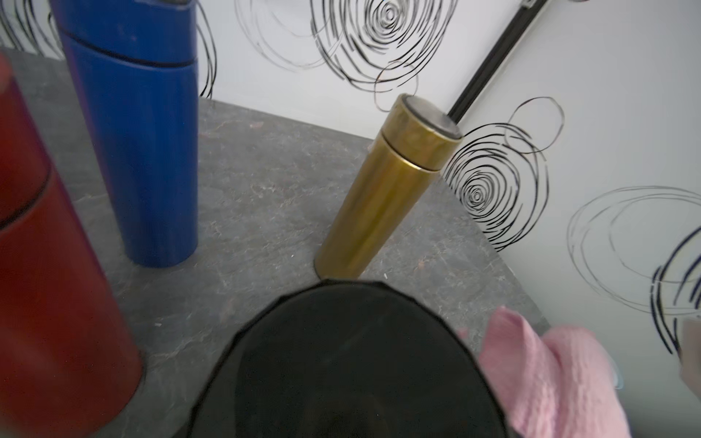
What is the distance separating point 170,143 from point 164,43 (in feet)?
0.20

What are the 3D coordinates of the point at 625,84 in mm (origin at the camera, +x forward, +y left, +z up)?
(437, -496, 230)

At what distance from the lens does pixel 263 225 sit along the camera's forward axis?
0.34 meters

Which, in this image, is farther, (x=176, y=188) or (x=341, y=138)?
(x=341, y=138)

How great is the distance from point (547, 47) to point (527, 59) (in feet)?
0.13

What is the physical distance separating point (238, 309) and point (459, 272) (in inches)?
14.82

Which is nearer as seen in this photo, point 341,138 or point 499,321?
point 499,321

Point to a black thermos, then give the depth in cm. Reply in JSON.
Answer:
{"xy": [349, 360], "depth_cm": 5.5}

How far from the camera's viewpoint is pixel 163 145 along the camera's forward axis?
168 mm

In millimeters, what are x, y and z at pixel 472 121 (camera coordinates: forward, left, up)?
(694, -352, 265)

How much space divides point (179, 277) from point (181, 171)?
0.12 m

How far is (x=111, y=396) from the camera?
158 mm

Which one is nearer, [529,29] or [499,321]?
[499,321]

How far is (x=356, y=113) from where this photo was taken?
63.9 centimetres

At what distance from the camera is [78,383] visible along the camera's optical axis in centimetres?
12.3

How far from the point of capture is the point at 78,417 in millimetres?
141

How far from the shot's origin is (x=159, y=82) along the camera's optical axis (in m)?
0.14

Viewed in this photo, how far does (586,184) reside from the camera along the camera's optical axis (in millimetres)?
476
